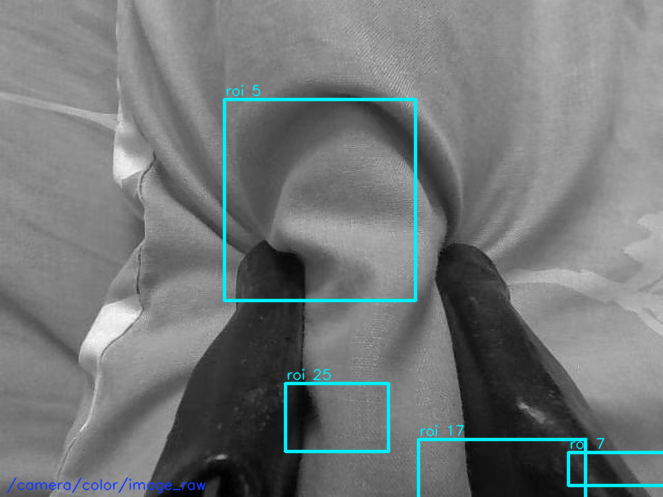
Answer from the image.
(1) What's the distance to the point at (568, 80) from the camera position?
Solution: around 101 mm
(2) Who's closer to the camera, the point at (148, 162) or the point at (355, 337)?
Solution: the point at (355, 337)
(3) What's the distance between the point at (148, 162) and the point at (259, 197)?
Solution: around 40 mm
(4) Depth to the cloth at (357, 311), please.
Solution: around 63 mm
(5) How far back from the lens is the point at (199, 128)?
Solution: around 91 mm
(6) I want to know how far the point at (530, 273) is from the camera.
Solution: around 101 mm
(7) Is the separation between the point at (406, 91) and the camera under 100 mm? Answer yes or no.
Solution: yes
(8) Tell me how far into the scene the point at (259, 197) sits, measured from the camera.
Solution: around 85 mm
